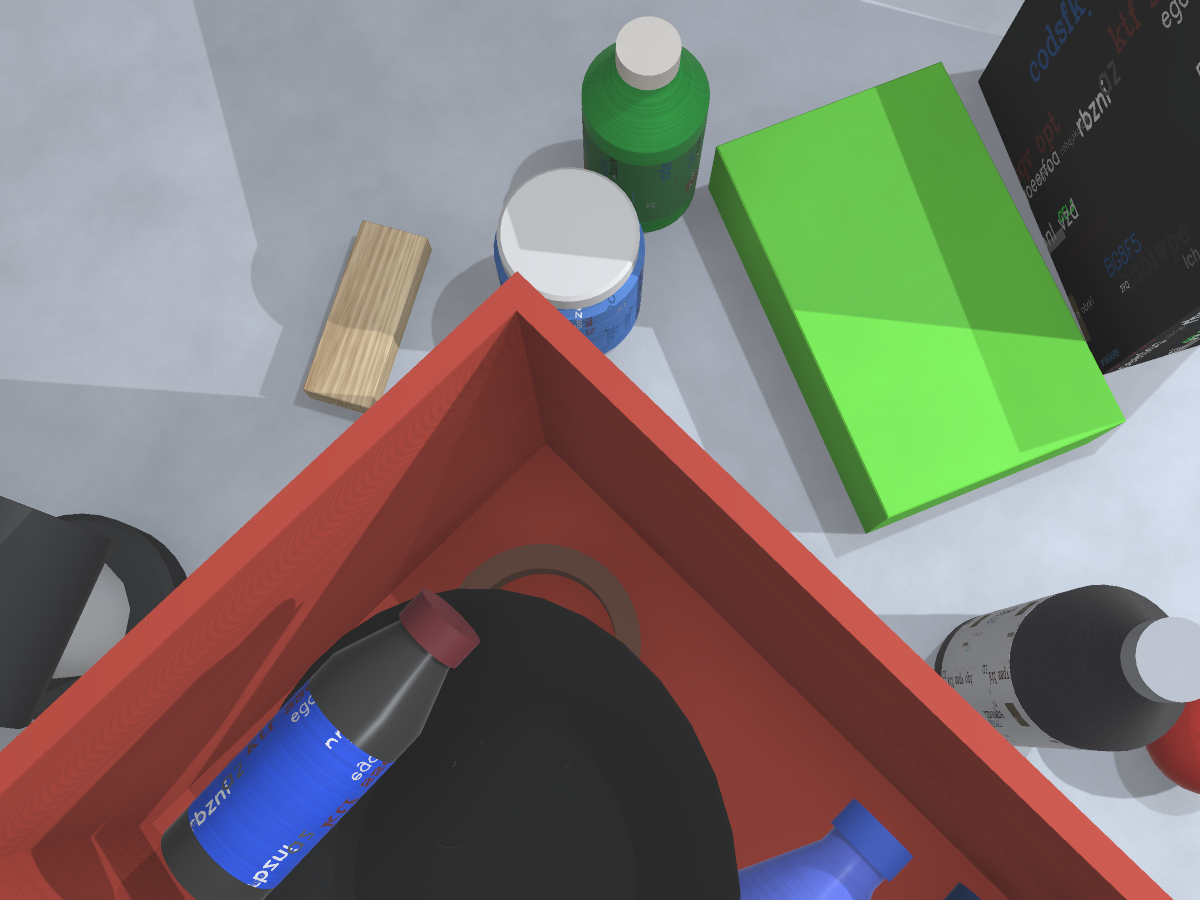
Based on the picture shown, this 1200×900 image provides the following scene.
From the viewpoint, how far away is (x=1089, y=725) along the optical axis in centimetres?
47.4

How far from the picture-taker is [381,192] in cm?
69.0

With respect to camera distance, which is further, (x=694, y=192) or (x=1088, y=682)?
(x=694, y=192)

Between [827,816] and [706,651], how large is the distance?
0.101 meters

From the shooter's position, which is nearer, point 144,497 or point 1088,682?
point 1088,682

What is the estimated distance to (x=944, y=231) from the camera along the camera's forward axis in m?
0.627

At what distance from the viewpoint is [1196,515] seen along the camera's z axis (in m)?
0.647

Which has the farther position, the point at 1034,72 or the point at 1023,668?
the point at 1034,72

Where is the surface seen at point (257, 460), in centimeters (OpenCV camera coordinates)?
(-18.5, 0.6, 65.6)

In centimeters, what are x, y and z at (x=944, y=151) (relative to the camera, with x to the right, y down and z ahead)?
(18.1, -15.7, 63.7)

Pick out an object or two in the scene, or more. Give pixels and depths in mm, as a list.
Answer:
- block [368,317]: 654 mm
- bottle [316,756]: 440 mm

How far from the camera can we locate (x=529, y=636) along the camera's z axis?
46.6 cm

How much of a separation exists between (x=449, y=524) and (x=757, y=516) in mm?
238

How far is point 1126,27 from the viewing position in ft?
1.783

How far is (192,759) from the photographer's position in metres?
0.577

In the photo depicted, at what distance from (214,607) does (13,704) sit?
13.3 cm

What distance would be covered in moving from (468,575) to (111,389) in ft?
0.752

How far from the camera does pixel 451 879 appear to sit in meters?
0.476
